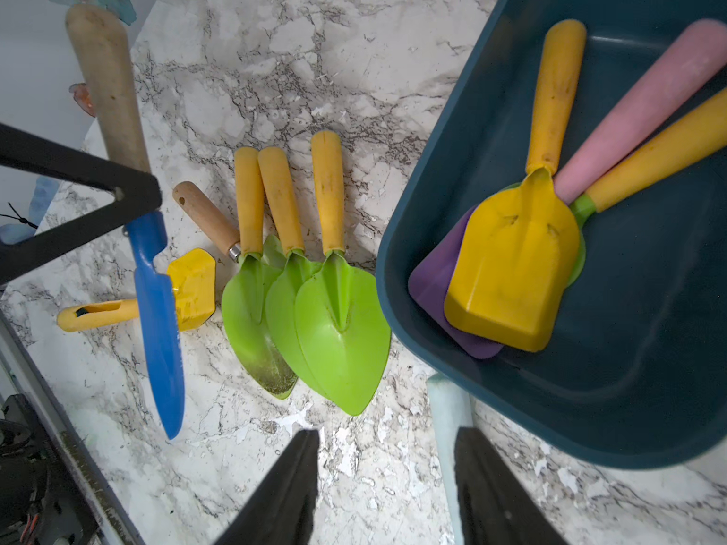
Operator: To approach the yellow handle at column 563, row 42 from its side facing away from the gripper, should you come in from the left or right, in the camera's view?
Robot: right
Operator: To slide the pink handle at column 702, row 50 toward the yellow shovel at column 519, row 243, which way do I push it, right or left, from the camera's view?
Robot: left
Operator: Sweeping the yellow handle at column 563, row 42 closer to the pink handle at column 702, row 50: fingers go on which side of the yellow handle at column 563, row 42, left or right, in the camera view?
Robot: left
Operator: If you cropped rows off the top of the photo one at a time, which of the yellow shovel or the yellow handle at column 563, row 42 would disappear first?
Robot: the yellow handle
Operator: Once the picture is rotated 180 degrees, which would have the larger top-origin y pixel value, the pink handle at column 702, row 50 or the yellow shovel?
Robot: the pink handle
